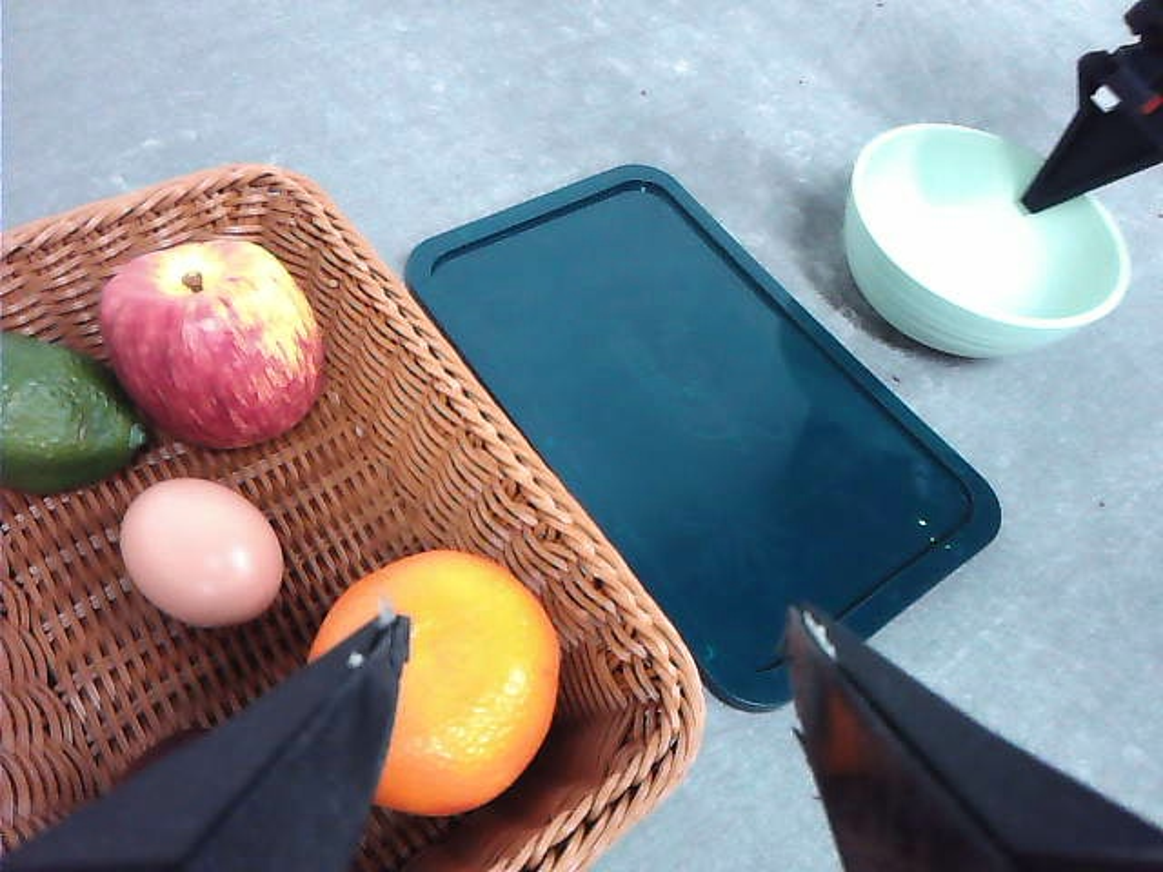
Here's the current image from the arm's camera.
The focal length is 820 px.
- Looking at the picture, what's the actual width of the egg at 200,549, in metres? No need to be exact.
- 0.05 m
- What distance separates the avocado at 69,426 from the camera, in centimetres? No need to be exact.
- 28 cm
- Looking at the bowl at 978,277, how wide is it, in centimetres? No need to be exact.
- 14 cm
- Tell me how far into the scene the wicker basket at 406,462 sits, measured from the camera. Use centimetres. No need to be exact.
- 32 cm
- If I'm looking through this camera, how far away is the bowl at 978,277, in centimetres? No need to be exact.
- 45 cm
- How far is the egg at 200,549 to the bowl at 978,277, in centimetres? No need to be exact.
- 40 cm
